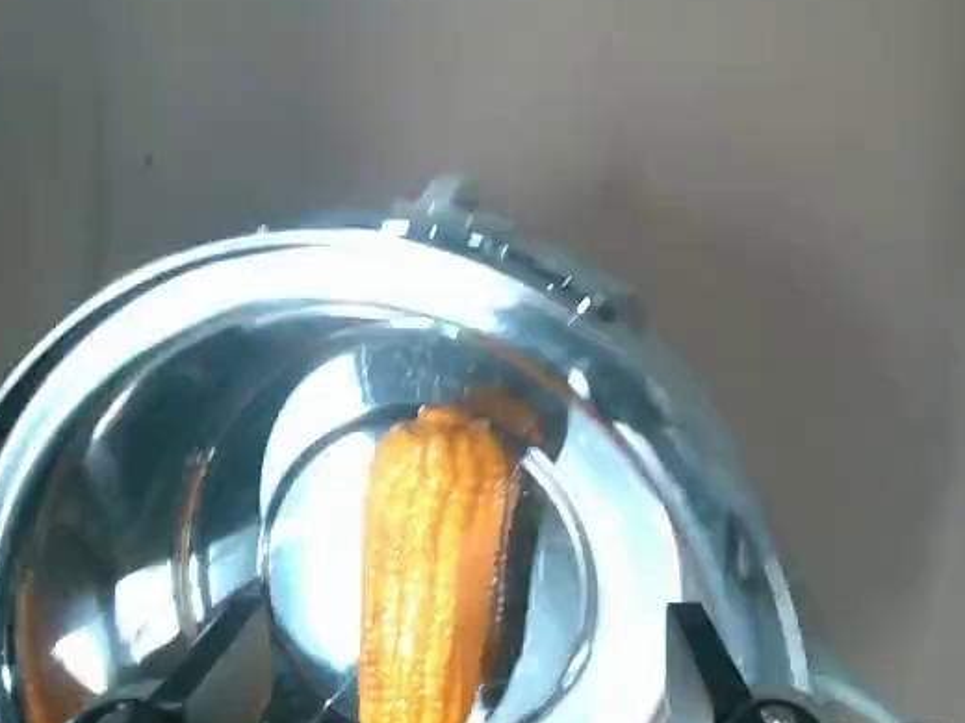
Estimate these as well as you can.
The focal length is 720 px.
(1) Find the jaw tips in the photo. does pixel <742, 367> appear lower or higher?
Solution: Higher
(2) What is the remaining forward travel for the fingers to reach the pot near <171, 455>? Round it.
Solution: 0.11 metres
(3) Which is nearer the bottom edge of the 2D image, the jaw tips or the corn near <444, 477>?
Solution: The jaw tips
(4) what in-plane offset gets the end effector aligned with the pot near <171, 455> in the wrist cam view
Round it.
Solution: Left by 0.12 metres, then up by 0.01 metres
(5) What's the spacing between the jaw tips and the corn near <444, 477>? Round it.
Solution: 0.07 metres
